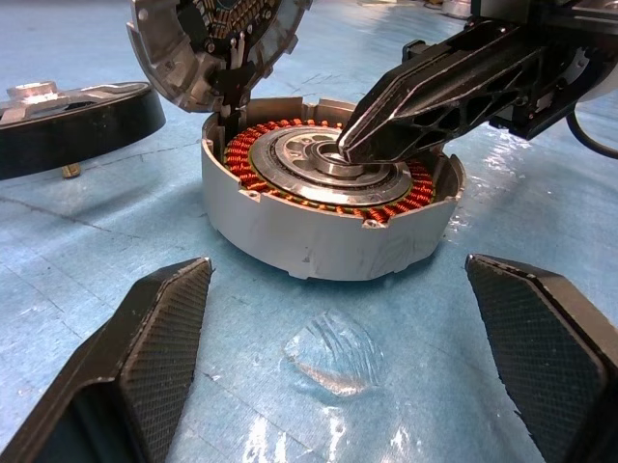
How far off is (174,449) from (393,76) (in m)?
0.119

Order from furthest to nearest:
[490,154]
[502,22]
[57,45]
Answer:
1. [57,45]
2. [490,154]
3. [502,22]

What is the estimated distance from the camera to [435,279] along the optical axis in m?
0.138

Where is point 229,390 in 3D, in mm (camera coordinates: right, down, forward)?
(-19, 37, 90)

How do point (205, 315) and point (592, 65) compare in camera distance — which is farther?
point (592, 65)

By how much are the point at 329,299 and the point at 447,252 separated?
60mm

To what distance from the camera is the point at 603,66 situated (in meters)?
0.128

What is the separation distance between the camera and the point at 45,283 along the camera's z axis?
0.108 metres

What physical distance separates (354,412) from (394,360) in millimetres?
21

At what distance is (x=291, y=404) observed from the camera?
90mm

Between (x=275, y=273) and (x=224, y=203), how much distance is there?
2.9cm

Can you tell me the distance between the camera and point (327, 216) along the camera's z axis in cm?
9.9

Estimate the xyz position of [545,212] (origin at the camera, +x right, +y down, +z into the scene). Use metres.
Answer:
(0.124, -0.012, 0.198)

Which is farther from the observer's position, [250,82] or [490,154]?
[490,154]

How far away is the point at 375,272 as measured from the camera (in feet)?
0.376

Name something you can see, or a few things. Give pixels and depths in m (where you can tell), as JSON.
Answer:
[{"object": "hinged grey-silver metal lid", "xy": [217, 43], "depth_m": 0.126}, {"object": "round silver motor housing", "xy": [328, 207]}]

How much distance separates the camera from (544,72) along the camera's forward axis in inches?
5.00

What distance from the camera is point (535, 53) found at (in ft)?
0.387
